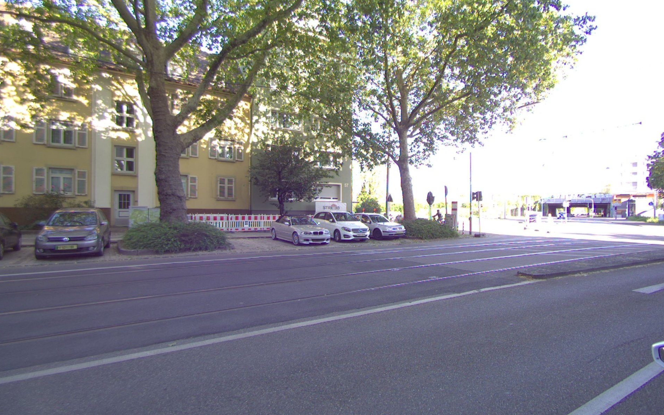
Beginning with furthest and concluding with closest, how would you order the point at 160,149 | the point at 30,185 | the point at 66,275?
the point at 30,185 → the point at 160,149 → the point at 66,275

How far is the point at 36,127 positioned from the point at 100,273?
19.5 meters

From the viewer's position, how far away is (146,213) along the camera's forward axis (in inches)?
629

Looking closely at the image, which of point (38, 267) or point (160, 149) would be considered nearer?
point (38, 267)

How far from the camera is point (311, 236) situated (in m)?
15.8

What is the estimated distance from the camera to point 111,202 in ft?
75.3

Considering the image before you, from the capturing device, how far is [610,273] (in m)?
7.94

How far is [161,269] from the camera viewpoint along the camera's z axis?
26.5 ft

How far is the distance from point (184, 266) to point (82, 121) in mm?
19755

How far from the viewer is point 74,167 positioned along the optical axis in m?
22.0

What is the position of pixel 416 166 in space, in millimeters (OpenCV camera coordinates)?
(6559, -3045, 26550)

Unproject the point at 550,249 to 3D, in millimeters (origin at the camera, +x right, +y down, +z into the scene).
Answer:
(8160, 1508, 12747)

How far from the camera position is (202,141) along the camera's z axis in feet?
85.8

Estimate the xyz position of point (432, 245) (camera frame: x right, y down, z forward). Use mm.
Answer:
(4067, 1490, 13891)

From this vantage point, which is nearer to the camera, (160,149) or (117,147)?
(160,149)

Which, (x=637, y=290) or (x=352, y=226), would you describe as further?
(x=352, y=226)

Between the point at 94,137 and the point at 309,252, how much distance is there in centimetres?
1904

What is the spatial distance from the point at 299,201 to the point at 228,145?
7.38m

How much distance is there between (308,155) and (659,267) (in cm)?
2214

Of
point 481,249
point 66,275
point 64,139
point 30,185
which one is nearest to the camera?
point 66,275

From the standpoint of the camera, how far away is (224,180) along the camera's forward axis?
27.1 m

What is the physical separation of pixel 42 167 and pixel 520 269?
1021 inches

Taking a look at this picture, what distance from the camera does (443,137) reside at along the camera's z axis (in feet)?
100
